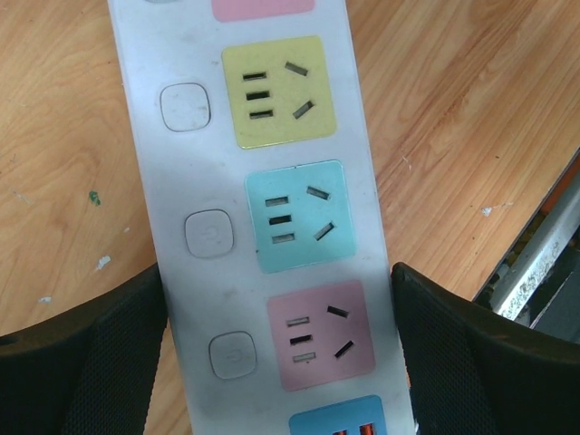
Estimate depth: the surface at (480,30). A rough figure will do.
17 cm

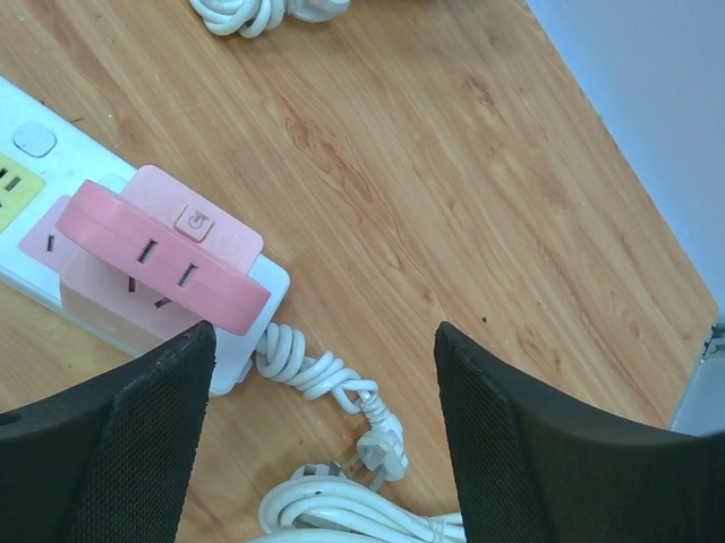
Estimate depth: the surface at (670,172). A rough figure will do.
54 cm

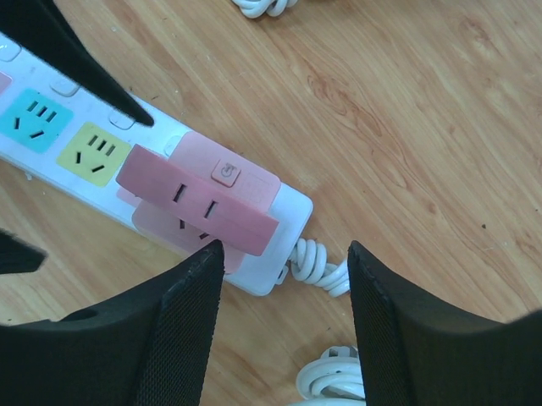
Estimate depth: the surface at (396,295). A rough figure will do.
9 cm

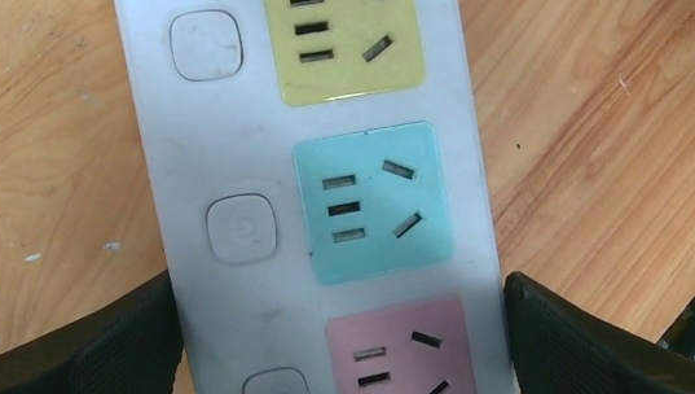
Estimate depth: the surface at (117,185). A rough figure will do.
15 cm

